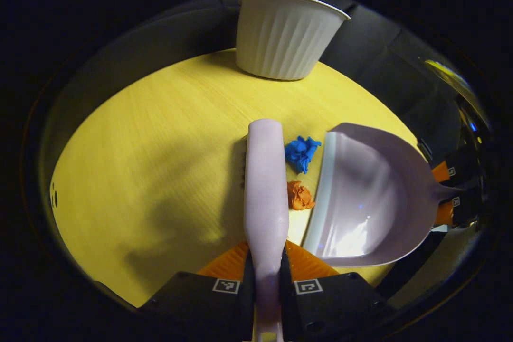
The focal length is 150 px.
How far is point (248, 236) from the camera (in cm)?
10.5
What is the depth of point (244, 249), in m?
0.114
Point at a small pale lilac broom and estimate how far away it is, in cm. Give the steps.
Pixel: (265, 185)
Edges: (244, 230), (288, 230)
Size in the image = 288 - 244 = 44 px
True size ≈ 3.3 cm
Distance = focal length * true size / size in the image = 150 * 3.3 / 44 = 11.2 cm
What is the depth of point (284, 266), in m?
0.091
